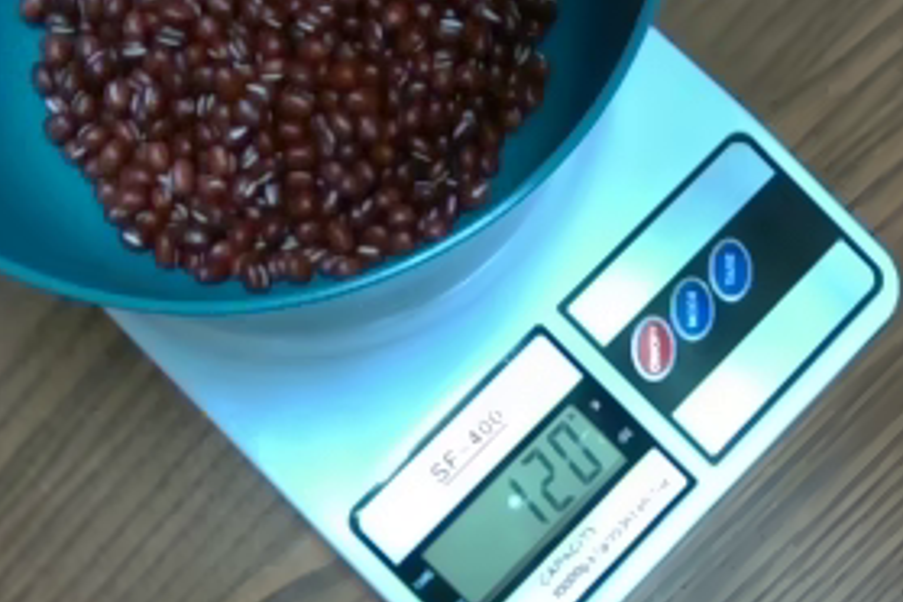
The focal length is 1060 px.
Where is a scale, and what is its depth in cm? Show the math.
Position in the image: (512, 409)
Edges: (307, 521), (730, 97)
Size in the image = √((730 - 307)² + (521 - 97)²) = 599 px
Physical size ≈ 15.2 cm
Distance = focal length × physical size / size in the image = 1060 × 15.2 / 599 = 26.9 cm
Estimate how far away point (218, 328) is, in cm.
26.0
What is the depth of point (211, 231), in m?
0.239
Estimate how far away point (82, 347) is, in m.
0.281
